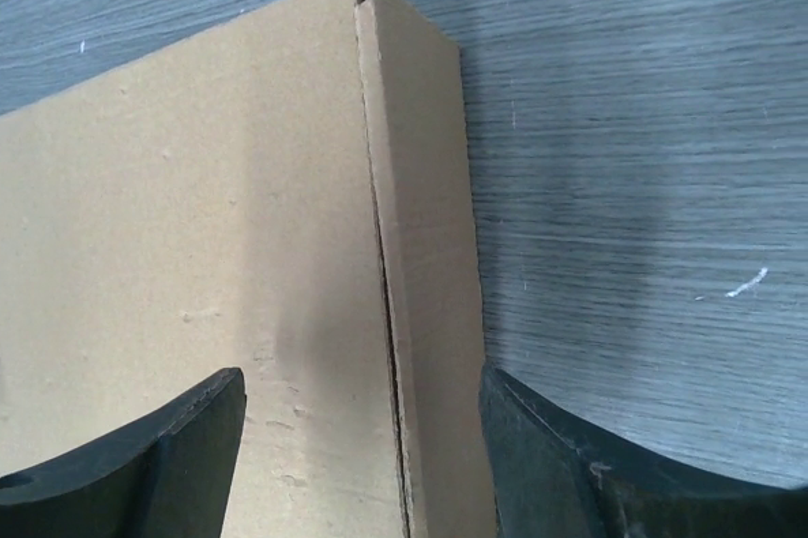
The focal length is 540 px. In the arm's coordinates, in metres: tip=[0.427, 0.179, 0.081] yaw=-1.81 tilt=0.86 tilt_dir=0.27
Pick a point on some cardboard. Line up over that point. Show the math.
Cardboard: at (245, 198)
Spot straight below the gripper: (356, 376)
Gap right in the picture ≈ -0.035 m
Gap up in the picture ≈ 0.049 m
Picture right, in the arm's axes = (cos(yaw), sin(yaw)) = (cos(-1.81), sin(-1.81)) = (-0.237, -0.972)
Picture up, in the arm's axes = (-sin(yaw), cos(yaw)) = (0.972, -0.237)
Move = gap right · picture right + gap up · picture up = -0.035 · (-0.237, -0.972) + 0.049 · (0.972, -0.237) = (0.056, 0.022) m
New position = tip + move = (0.427, 0.179) + (0.056, 0.022) = (0.483, 0.201) m
Distance to move = √(0.056² + 0.022²) = 0.060 m
Lined up already (within 0.02 m)? 0.060 ≥ 0.02, so no
